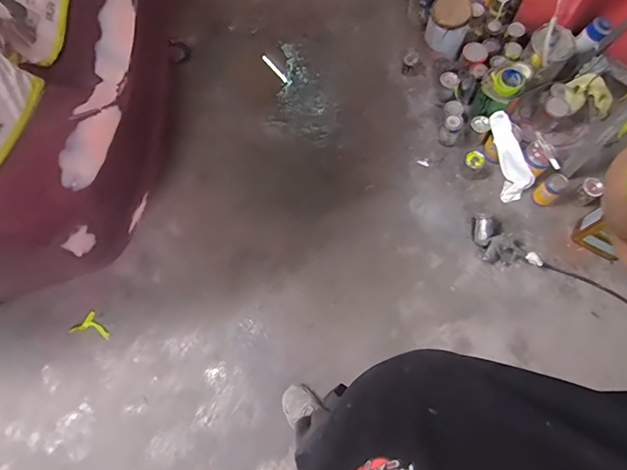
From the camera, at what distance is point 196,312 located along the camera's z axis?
149.5cm

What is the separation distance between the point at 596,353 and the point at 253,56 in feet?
5.41

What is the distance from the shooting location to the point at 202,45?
5.479 ft

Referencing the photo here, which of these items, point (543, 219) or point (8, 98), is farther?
point (543, 219)

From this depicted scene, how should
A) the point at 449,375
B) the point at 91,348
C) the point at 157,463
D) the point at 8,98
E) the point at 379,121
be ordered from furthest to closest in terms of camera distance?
the point at 379,121, the point at 91,348, the point at 157,463, the point at 8,98, the point at 449,375

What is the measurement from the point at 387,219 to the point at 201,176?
703 mm

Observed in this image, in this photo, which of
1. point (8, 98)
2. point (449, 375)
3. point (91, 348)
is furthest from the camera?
point (91, 348)

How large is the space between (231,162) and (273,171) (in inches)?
6.37

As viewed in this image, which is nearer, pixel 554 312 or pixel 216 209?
pixel 554 312

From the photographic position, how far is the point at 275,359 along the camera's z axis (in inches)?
55.73

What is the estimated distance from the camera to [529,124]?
59.08 inches

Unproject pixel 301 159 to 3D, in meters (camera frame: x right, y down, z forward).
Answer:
(-0.044, -0.289, 1.626)

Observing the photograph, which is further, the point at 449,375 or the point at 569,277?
the point at 569,277

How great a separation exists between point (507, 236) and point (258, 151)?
943 mm

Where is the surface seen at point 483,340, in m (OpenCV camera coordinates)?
(0.555, 0.346, 1.361)

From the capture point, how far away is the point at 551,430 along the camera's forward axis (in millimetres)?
254

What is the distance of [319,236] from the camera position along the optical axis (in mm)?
1620

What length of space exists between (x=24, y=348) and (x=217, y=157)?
0.89 meters

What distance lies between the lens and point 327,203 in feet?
5.31

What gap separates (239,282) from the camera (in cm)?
156.4

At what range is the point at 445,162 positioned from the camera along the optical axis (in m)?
1.54

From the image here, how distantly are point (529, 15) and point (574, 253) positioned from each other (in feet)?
2.86

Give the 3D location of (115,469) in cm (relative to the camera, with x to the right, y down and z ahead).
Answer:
(-58.8, 69.9, 129.9)
